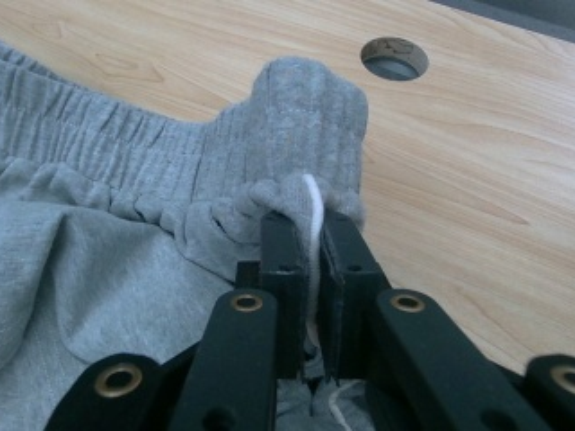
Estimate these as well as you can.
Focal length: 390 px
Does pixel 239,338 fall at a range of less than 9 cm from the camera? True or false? true
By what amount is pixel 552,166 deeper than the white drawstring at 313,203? Approximately 14.3 cm.
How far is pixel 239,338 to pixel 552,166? The distance is about 25.7 cm.
